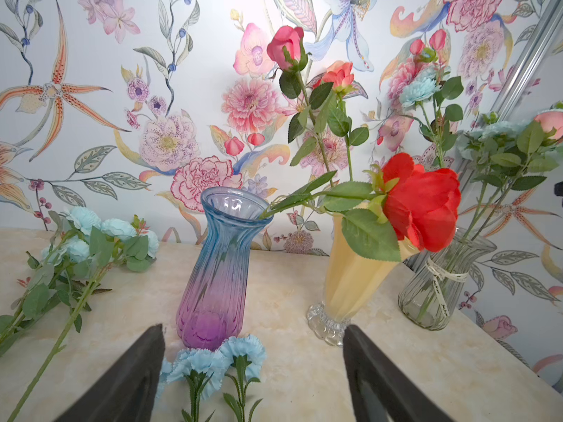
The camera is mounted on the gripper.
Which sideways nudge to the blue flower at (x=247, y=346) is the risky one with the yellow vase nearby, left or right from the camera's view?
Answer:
right
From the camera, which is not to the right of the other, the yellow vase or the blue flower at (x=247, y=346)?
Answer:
the blue flower
